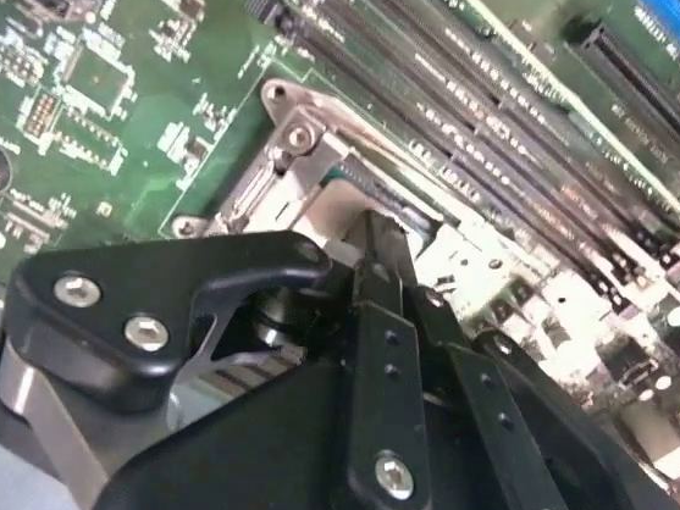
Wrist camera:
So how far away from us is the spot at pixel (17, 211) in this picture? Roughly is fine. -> about 169 millimetres
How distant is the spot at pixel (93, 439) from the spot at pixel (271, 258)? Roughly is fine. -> about 50 millimetres
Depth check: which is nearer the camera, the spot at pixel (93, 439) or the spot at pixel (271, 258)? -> the spot at pixel (93, 439)
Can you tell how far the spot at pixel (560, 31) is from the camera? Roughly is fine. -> about 141 millimetres
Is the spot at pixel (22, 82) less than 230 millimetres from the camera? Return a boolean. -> true
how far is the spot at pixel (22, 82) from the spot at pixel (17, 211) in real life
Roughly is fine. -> about 46 millimetres
